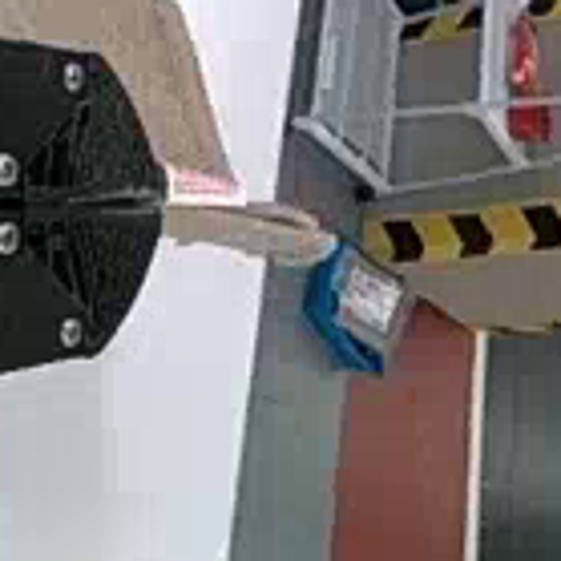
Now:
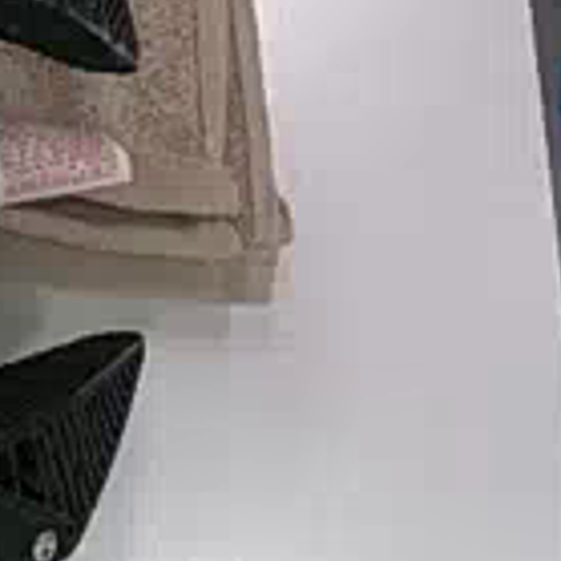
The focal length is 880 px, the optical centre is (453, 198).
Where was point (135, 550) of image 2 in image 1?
out of view
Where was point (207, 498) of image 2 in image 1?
out of view
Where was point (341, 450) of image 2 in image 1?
out of view
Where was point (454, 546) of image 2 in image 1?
out of view
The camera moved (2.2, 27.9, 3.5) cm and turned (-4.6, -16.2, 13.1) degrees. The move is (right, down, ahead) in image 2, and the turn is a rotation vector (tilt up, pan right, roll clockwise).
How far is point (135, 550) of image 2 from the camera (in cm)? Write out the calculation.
Same point in image 1: out of view, so can't triangulate
Depth by eye ≈ 20.9 cm
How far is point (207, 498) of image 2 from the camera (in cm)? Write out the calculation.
Same point in image 1: out of view, so can't triangulate
Depth by eye ≈ 22.6 cm
